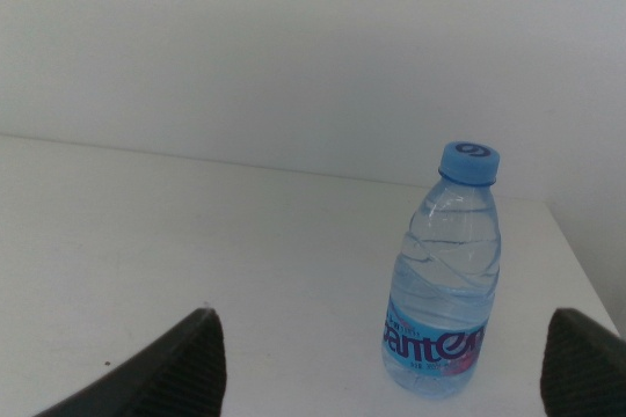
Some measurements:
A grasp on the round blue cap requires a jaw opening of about 0.03m.
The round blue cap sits 0.28m from the camera.
